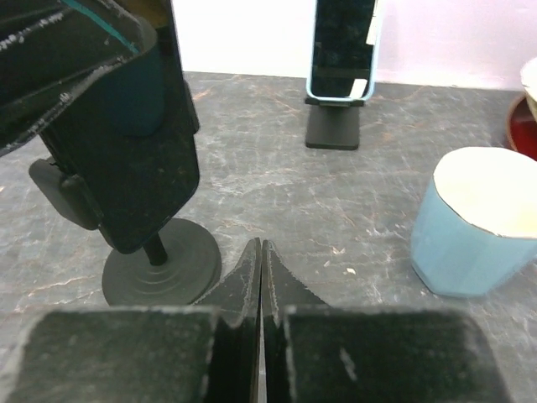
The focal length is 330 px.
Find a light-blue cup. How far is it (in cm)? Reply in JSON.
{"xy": [461, 258], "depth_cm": 22.6}
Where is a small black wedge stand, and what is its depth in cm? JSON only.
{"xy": [332, 121], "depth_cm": 45.1}
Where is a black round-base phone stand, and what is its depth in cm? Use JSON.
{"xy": [178, 264], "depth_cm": 30.9}
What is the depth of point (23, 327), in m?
0.298
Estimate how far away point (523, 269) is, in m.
0.296
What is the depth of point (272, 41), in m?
0.557
